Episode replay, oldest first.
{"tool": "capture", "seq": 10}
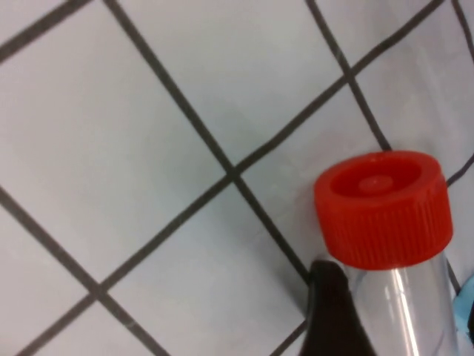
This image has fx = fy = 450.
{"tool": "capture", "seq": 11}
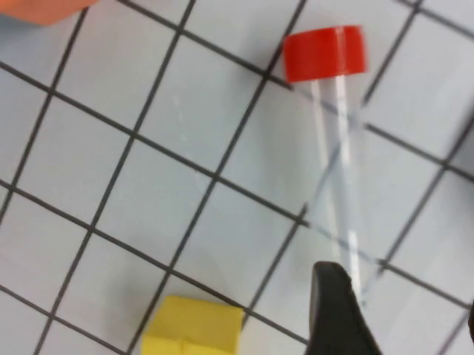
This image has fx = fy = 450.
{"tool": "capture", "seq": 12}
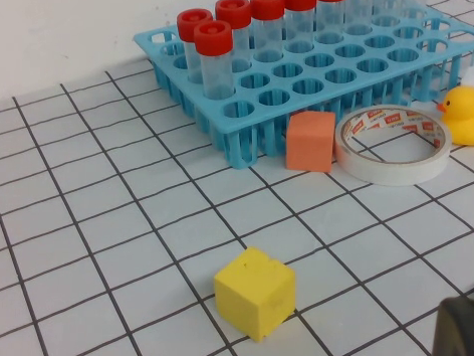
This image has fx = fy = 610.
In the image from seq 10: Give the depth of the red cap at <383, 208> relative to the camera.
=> 10 centimetres
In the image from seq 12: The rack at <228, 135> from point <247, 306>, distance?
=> 17 centimetres
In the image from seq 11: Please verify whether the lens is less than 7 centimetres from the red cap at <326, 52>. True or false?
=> false
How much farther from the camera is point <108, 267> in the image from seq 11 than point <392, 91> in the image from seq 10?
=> 7 centimetres
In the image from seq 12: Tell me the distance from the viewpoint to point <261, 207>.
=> 46 centimetres
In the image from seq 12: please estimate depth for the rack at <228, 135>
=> 48 centimetres
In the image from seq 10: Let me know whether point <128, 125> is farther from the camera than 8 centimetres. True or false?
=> true
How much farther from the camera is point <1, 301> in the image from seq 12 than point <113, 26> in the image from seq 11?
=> 20 centimetres
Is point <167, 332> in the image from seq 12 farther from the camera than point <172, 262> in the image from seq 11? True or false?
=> true
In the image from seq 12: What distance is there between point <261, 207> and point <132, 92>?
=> 23 centimetres
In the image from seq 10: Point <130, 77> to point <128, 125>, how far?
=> 1 centimetre
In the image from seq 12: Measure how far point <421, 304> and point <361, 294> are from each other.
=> 4 centimetres
